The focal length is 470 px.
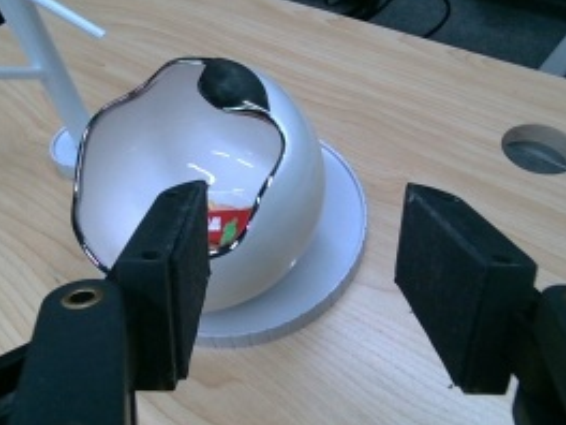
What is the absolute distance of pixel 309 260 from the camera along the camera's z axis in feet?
0.897

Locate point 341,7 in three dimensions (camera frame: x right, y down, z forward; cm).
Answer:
(20.0, -69.9, 158.0)

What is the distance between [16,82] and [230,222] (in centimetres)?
31.1

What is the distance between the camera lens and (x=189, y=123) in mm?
276

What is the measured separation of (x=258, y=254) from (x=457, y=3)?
64.82 inches

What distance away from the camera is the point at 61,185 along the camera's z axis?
34.8 cm

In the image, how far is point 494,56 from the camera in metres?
1.376

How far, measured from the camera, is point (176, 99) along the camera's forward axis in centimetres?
26.8

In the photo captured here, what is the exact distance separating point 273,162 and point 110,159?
0.307 feet

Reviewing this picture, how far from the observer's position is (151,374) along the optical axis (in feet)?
0.259

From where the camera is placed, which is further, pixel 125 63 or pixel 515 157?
pixel 125 63

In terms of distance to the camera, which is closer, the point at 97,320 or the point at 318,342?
the point at 97,320

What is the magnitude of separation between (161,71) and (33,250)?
0.517 feet

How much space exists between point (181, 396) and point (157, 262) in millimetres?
197

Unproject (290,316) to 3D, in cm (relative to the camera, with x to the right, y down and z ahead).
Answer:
(0.4, 5.6, 25.3)

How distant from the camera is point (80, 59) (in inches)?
17.77

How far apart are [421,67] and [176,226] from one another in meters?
0.360

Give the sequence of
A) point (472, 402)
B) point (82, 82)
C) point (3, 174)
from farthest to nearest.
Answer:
1. point (82, 82)
2. point (3, 174)
3. point (472, 402)

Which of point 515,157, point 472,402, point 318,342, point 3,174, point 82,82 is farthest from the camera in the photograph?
point 82,82

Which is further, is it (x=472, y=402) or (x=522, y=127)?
(x=522, y=127)

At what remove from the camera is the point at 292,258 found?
224mm

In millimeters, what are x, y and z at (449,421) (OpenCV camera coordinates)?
(80, 101, 229)

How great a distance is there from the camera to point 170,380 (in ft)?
0.261
